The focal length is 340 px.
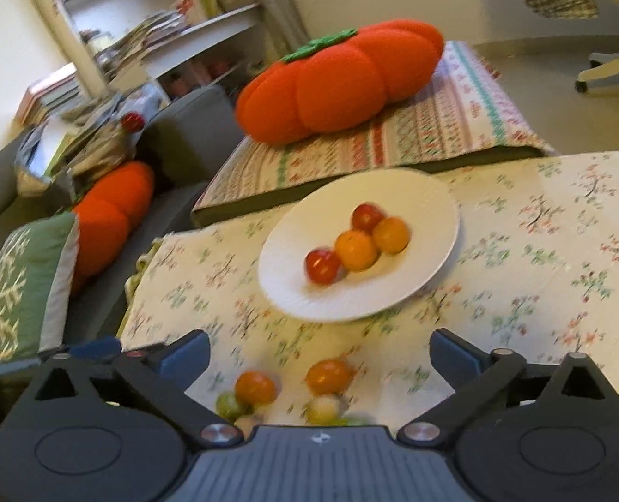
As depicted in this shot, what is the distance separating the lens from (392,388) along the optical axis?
0.248 meters

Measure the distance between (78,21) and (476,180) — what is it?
1759mm

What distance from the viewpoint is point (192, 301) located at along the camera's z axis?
0.443 meters

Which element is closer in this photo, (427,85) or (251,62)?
(427,85)

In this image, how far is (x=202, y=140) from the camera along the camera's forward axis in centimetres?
68.2

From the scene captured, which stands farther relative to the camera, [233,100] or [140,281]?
[233,100]

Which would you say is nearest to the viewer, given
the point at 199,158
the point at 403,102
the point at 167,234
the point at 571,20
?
the point at 403,102

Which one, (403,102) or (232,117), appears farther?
(232,117)

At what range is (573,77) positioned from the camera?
1016mm

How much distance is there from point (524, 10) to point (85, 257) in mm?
2086

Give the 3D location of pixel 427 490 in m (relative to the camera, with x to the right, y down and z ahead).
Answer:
(0.018, 0.037, 0.041)

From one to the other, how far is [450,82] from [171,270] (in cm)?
52.6

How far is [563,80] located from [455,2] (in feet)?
2.399

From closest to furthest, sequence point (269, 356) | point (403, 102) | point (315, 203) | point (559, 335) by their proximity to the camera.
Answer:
point (559, 335) < point (269, 356) < point (315, 203) < point (403, 102)

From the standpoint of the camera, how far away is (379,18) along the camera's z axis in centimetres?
155.2

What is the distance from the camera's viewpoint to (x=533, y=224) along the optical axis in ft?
0.969

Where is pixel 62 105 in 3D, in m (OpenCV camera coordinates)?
(-0.848, -0.494, 0.873)

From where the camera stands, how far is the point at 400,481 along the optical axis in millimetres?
44

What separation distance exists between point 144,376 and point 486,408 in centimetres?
8.0

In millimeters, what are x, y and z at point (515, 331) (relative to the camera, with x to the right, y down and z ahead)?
(164, 65, 233)

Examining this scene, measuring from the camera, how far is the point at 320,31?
5.644 ft

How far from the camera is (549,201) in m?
0.301

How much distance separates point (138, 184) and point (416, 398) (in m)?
0.602
